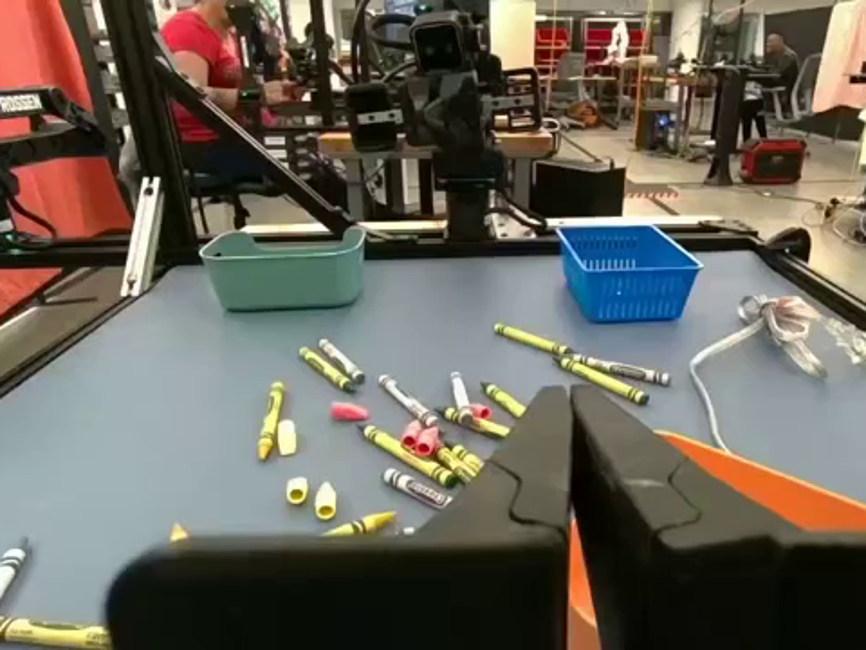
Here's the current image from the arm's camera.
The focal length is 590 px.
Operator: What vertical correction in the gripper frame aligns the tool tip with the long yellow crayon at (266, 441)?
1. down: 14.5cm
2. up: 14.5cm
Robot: 1
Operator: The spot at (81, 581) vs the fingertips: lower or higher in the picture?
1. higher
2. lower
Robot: 2
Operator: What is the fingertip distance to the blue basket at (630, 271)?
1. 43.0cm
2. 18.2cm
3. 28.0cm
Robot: 1
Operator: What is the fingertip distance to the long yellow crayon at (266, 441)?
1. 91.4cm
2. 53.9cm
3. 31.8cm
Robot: 3
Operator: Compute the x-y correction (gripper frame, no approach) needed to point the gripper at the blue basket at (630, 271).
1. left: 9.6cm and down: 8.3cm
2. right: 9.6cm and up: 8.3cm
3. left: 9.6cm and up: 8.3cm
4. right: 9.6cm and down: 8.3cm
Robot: 4
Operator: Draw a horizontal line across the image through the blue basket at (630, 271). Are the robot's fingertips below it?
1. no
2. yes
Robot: 2
